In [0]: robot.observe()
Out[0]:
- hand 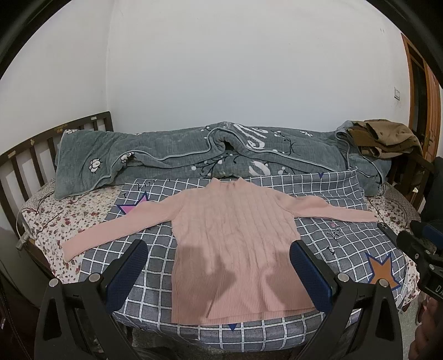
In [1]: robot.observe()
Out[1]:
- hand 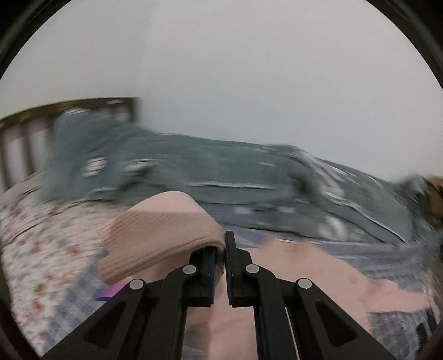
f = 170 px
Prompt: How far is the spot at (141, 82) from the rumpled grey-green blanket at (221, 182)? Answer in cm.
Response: Best guess: 89 cm.

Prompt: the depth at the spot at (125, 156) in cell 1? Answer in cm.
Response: Roughly 47 cm from the viewpoint.

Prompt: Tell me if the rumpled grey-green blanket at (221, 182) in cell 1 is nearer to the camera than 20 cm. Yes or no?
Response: no

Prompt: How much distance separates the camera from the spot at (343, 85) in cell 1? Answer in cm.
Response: It's about 52 cm away.

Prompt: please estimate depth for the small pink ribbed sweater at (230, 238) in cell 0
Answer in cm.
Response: Approximately 42 cm.

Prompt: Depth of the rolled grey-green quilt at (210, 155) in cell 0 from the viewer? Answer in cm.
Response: Maybe 70 cm.

